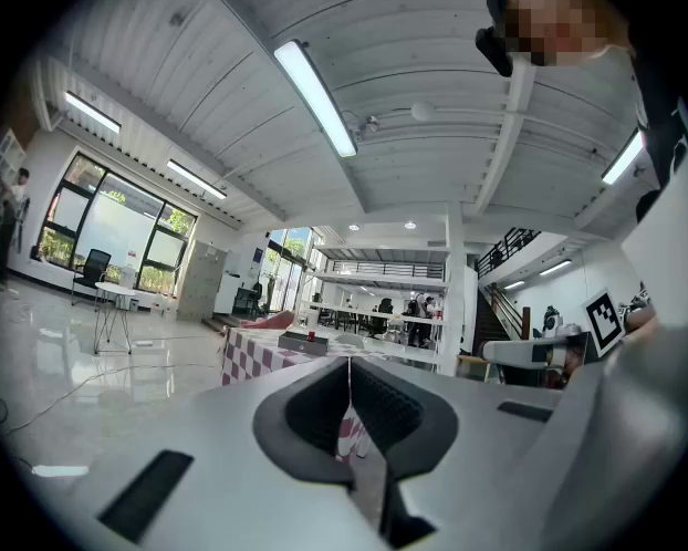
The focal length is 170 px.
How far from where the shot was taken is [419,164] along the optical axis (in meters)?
1.798

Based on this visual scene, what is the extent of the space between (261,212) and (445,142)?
3941 millimetres

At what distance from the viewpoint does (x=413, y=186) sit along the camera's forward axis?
87.28 inches

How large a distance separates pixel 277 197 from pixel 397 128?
2.527 m

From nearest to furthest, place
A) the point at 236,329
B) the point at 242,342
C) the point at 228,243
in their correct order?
the point at 242,342
the point at 236,329
the point at 228,243

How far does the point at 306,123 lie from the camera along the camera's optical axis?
1344 mm

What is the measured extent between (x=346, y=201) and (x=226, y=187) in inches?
99.15

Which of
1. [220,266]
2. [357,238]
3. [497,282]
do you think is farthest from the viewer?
[357,238]

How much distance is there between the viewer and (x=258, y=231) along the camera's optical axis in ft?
13.937

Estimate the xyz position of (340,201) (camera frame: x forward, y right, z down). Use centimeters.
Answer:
(295.0, -7.5, -136.7)

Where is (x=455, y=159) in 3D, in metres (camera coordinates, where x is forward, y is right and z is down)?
(1.558, 1.339, -1.412)

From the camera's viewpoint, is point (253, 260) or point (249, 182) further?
point (253, 260)

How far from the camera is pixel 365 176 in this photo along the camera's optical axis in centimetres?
222.3

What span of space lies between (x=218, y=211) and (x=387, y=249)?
445.3 centimetres

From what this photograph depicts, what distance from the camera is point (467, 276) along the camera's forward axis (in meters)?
3.515

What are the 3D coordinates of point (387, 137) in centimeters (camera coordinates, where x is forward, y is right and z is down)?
(153.5, 48.3, -155.5)

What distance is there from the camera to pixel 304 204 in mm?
3194

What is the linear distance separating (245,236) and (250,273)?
3.880ft

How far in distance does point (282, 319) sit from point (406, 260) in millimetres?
1988

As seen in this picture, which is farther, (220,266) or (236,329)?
(220,266)

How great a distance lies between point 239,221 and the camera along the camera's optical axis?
14.271 feet

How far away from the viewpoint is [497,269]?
4.597 m

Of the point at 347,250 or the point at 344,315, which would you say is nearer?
the point at 347,250
